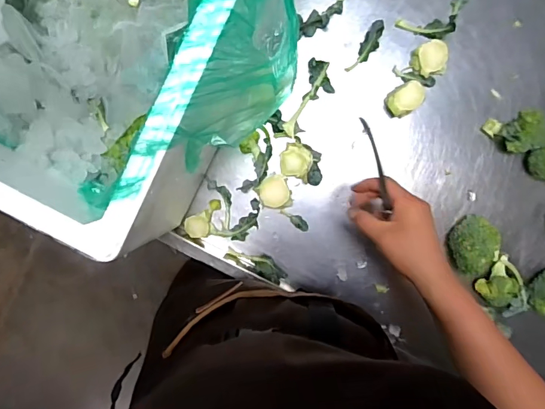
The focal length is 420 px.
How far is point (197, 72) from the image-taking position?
1.333 ft

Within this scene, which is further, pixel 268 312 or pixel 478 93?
pixel 478 93

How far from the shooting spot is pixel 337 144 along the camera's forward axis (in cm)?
66.3

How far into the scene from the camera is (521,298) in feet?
2.035

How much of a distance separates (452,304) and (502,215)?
11.27 inches

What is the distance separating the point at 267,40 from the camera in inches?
19.05

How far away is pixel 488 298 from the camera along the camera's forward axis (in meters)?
0.640

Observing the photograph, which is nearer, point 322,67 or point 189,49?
point 189,49

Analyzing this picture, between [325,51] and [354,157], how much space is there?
6.51 inches

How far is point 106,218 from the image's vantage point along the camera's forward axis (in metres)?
0.420

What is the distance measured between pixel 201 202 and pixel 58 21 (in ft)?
1.029

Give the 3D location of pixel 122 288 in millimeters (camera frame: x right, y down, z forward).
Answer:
(-535, 299, 1481)

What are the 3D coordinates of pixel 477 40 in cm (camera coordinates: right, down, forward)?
(29.4, -23.6, 62.7)

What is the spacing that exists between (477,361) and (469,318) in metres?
0.041

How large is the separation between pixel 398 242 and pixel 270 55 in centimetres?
25.6

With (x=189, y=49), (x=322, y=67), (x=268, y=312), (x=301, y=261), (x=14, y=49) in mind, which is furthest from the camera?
(x=301, y=261)

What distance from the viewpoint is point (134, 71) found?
0.528 meters

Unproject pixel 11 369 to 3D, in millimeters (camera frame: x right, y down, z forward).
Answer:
(-982, 620, 1534)

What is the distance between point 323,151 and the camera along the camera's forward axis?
67.0cm

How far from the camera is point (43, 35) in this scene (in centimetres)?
53.1

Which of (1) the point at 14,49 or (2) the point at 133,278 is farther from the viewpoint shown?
(2) the point at 133,278

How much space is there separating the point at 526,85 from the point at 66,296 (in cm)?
152.0

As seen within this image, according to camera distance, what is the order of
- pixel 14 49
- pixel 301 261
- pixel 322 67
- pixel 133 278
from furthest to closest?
pixel 133 278
pixel 301 261
pixel 322 67
pixel 14 49
